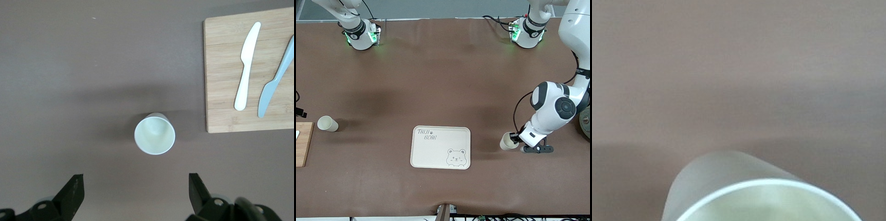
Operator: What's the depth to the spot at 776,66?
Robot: Approx. 11.6 in
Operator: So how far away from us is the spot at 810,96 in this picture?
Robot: Approx. 11.8 in
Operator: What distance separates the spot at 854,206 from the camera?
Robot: Approx. 12.3 in
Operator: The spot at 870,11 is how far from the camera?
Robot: Approx. 12.2 in
